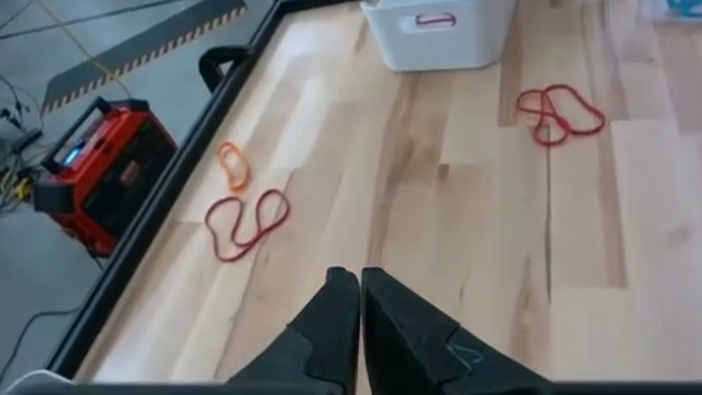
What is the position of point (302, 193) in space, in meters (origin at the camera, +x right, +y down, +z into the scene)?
(-0.047, -0.004, 0.438)

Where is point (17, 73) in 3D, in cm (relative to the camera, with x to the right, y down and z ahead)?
(-255.6, -95.0, 337.6)

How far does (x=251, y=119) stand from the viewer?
545mm

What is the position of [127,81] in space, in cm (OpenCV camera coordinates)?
(-136.0, -70.6, 273.0)

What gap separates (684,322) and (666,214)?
78 millimetres

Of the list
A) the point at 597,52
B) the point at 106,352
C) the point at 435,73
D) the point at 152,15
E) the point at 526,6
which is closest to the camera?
the point at 106,352

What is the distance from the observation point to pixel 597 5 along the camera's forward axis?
495mm

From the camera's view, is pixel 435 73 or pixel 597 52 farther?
pixel 435 73

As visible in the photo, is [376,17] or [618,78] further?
[376,17]

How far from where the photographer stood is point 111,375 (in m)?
0.36

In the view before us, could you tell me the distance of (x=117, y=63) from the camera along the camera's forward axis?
9.682 ft

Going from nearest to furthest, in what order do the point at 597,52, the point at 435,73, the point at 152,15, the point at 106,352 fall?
1. the point at 106,352
2. the point at 597,52
3. the point at 435,73
4. the point at 152,15

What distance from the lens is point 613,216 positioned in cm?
33.4

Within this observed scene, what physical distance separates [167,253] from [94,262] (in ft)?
5.17

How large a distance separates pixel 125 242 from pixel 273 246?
0.16 m

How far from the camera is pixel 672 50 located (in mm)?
421

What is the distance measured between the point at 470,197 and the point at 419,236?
52 millimetres

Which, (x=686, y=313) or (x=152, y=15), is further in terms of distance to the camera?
(x=152, y=15)

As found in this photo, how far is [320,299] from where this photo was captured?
0.09m

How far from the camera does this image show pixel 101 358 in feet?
1.24

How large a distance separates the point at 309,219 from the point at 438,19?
0.23 meters

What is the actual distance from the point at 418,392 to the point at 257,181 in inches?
16.51

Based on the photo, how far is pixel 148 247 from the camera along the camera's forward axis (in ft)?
1.47
